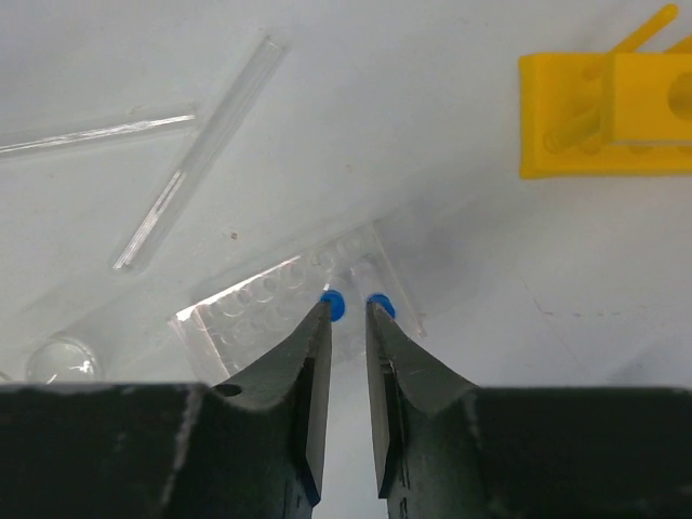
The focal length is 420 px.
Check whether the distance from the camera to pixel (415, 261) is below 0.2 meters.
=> no
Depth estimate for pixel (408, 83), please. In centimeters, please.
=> about 27.3 centimeters
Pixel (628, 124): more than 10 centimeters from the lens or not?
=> yes
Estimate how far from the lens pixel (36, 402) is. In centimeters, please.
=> about 3.4 centimeters
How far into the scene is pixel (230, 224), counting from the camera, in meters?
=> about 0.274 meters
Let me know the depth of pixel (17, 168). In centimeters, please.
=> about 27.1 centimeters
